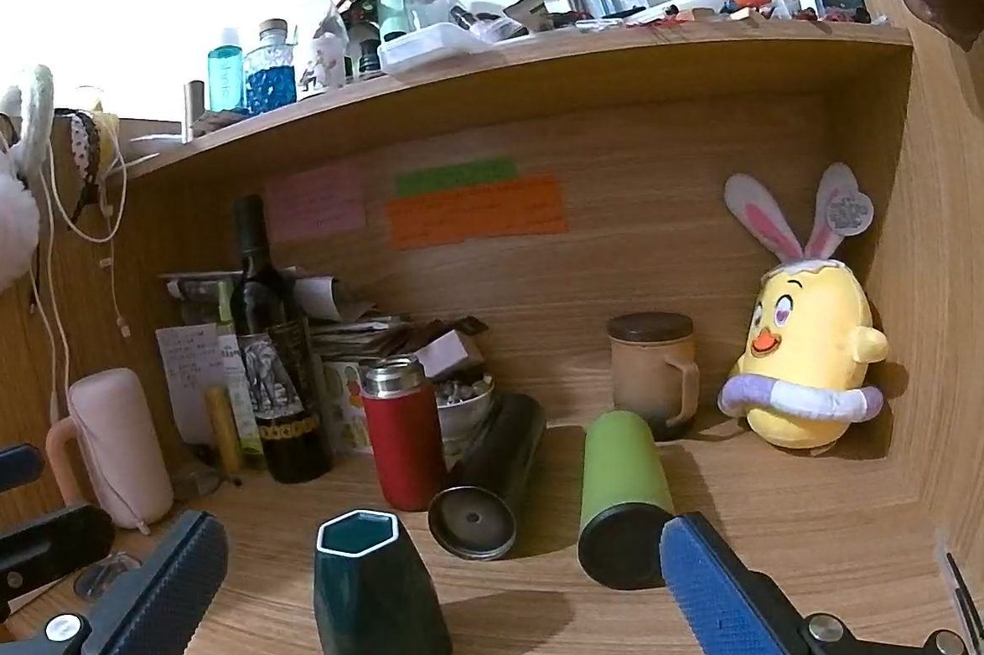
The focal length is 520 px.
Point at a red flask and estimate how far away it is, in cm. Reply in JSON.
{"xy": [401, 423], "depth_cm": 41.4}
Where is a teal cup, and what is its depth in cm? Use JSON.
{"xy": [383, 631], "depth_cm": 23.4}
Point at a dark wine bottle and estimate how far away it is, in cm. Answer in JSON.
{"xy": [266, 317], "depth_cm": 47.9}
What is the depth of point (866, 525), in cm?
27.8
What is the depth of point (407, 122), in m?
0.46
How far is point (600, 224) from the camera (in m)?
0.53
